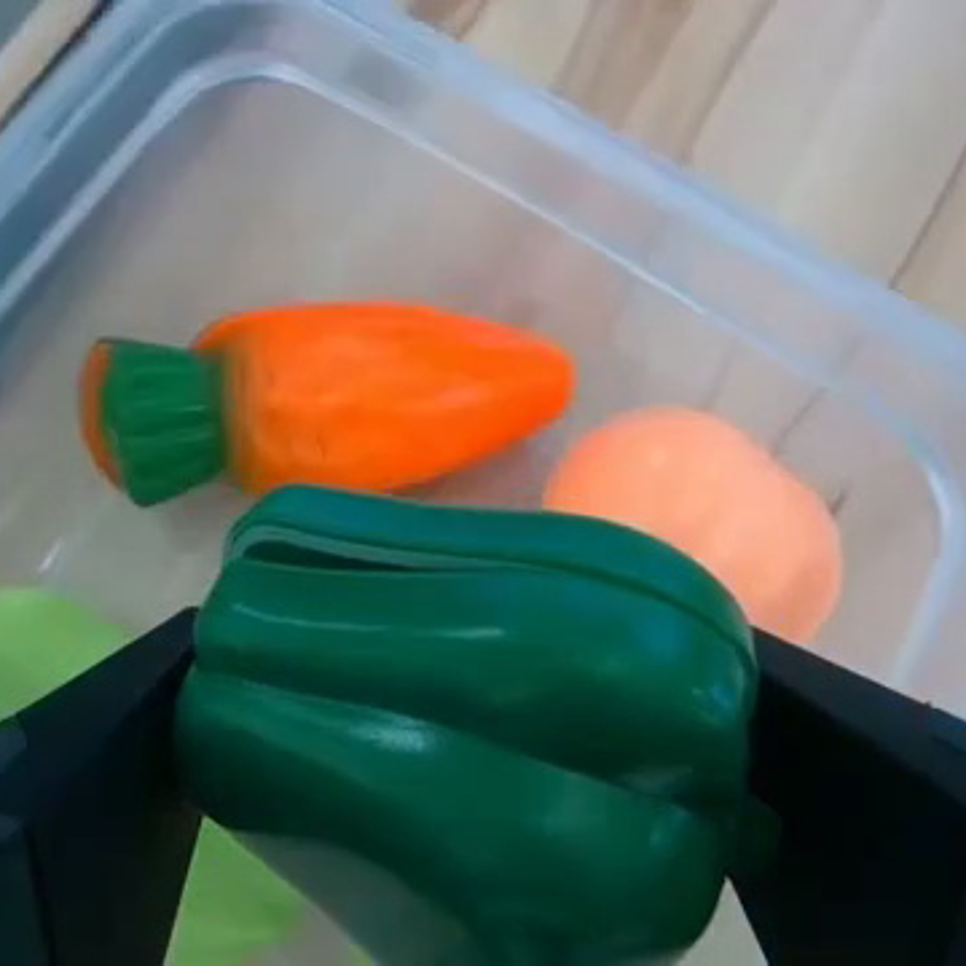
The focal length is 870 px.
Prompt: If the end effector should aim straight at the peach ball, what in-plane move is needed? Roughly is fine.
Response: 4 cm right and 0 cm up.

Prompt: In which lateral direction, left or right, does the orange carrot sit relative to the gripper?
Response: Left.

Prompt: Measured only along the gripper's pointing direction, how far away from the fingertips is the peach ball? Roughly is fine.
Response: 4 cm.

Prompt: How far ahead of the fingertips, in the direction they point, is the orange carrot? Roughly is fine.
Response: 5 cm.

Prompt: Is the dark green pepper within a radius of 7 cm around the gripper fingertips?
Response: Yep.

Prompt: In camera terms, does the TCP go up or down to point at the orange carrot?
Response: Up.

